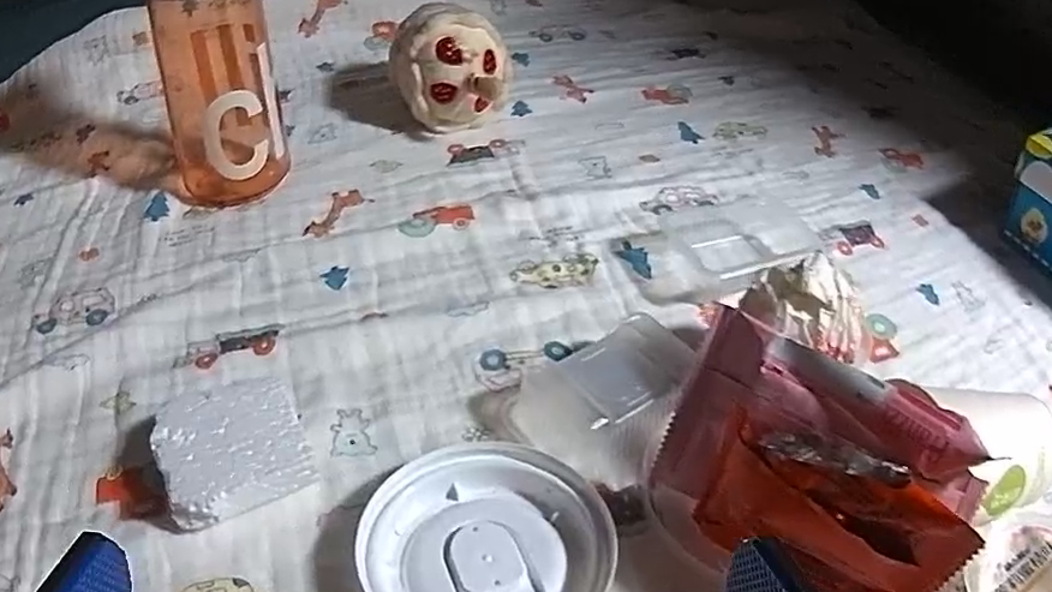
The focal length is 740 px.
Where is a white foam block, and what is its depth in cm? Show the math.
Position in the image: (232, 452)
Edge pixels: (159, 473), (305, 424)
Apparent size = sqrt((305 - 159)^2 + (473 - 424)^2) = 154 px
Real size: about 6.3 cm
Distance from the camera = focal length * real size / apparent size = 740 * 6.3 / 154 = 30.3 cm
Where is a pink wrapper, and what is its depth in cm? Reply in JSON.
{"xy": [820, 374], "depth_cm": 24.7}
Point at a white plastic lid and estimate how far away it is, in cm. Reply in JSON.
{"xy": [486, 566], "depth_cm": 27.1}
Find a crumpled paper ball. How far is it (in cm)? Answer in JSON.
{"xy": [814, 299], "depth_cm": 26.4}
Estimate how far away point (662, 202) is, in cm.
44.4
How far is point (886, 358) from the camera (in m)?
0.34
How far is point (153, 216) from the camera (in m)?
0.45
